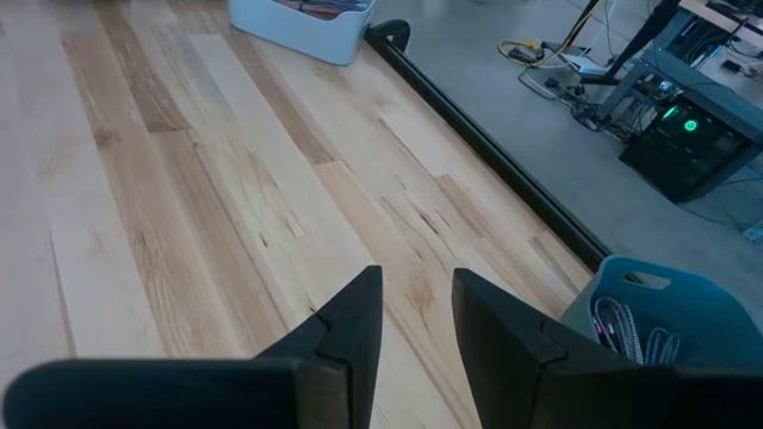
- Is the teal plastic bin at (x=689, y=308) to the gripper's left or to its right?
- Right.
- How far is the teal plastic bin from the tool's pointing line, up or down, in the wrist camera image? Round it. Don't use digits.
- Fifteen centimetres down.
- What's the approach-axis offset to the teal plastic bin from the fingertips? Round it. Don't use digits.
- Twenty-one centimetres.
